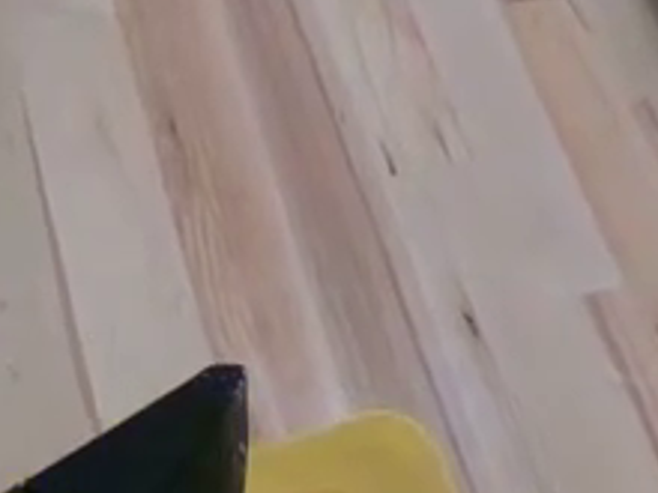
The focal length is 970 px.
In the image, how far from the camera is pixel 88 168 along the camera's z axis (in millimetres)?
382

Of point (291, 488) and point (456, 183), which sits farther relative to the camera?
point (456, 183)

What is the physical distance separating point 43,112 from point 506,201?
193 millimetres

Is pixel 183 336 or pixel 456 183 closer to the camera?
pixel 183 336

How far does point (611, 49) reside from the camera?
0.461 metres

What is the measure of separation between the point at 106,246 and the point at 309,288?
0.078 meters

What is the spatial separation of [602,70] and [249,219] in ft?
0.623

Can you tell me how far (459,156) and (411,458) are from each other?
15.3 cm

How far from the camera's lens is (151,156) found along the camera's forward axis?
0.389 meters

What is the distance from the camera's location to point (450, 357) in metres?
0.376

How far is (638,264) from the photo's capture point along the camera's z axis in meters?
0.412

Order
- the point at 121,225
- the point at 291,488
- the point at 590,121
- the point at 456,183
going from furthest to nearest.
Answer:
the point at 590,121, the point at 456,183, the point at 121,225, the point at 291,488

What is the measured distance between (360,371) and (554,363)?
8.0 cm

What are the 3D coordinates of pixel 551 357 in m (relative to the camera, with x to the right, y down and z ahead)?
(0.090, 0.044, 0.385)

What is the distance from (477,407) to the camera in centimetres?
37.0

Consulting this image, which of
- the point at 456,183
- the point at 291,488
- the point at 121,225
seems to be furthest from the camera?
the point at 456,183

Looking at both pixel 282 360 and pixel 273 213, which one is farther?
pixel 273 213

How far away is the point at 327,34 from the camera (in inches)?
17.04

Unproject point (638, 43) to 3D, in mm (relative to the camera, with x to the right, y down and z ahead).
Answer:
(152, -99, 467)

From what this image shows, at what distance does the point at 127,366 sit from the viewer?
35.1cm

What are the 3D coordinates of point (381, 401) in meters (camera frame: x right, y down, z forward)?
(0.020, 0.058, 0.363)

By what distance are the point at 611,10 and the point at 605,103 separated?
2.26 inches

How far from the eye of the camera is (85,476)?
0.079 meters
